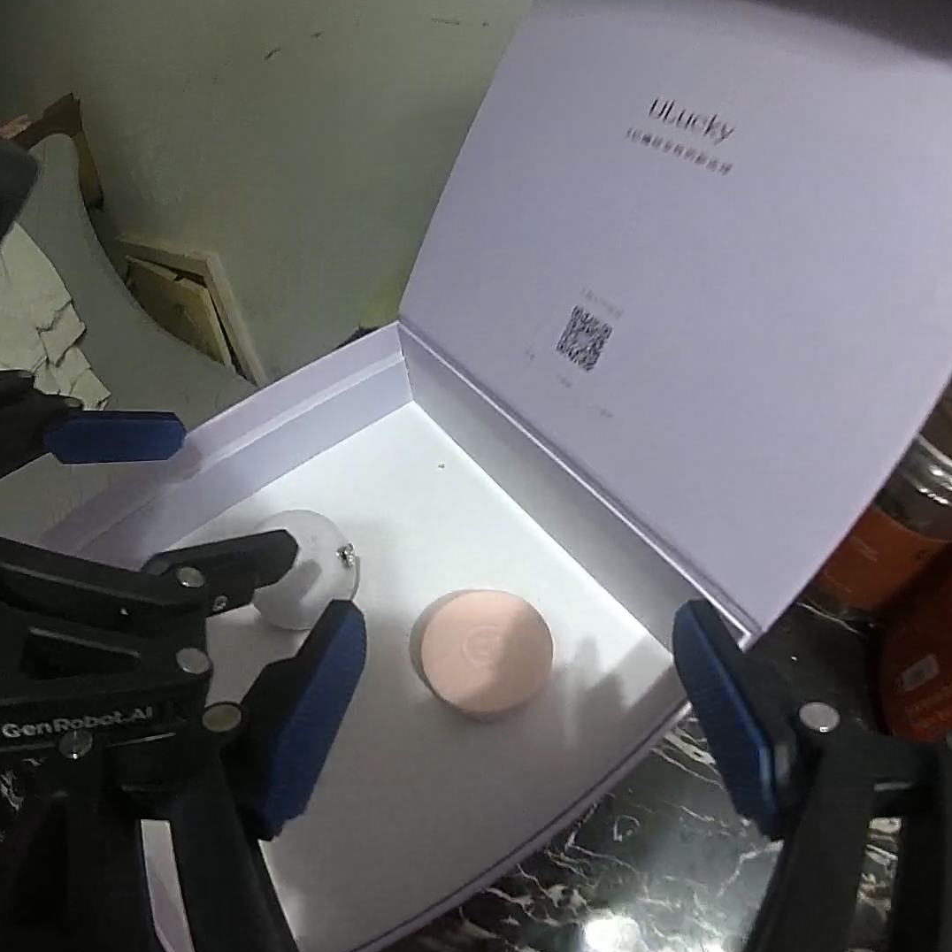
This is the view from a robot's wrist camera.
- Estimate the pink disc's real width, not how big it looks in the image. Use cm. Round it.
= 5
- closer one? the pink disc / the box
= pink disc
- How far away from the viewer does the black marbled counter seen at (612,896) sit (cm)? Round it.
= 16
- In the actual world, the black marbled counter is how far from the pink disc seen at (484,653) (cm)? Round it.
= 11
